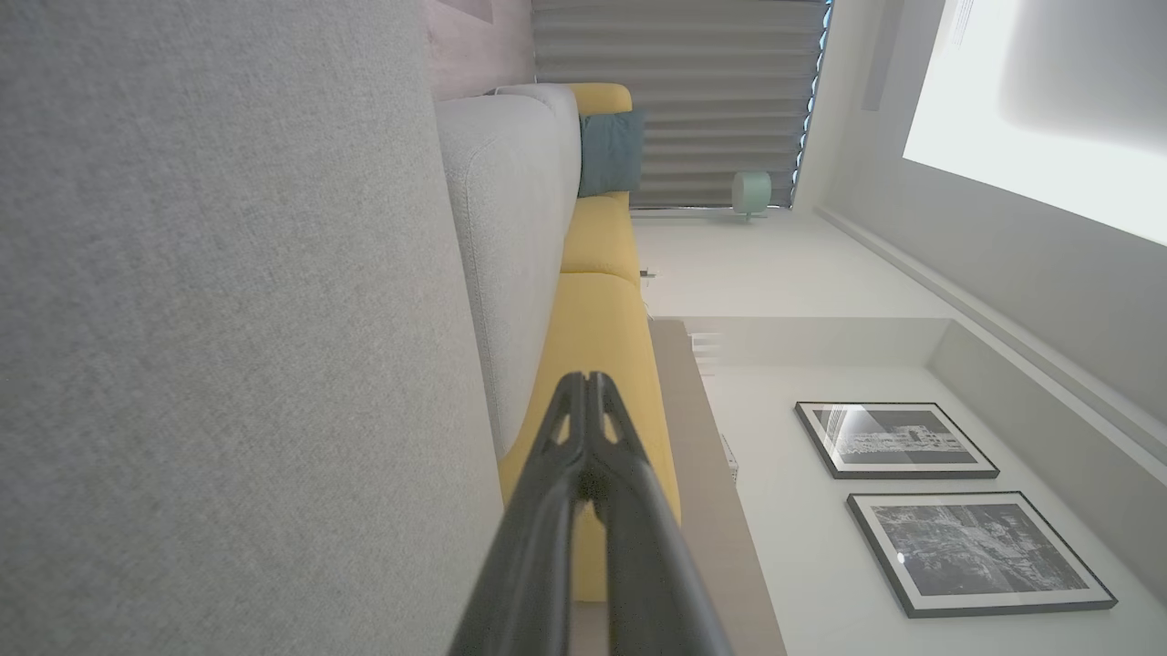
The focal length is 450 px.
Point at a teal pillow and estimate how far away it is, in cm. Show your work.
Location: (609, 130)
Edge pixels: (609, 191), (612, 114)
Apparent size = sqrt((612 - 609)^2 + (191 - 114)^2) = 77 px
Real size ≈ 43.3 cm
Depth = focal length * real size / apparent size = 450 * 43.3 / 77 = 253.1 cm
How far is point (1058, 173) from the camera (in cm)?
182.8
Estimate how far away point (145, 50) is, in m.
0.121
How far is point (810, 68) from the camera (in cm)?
322.6
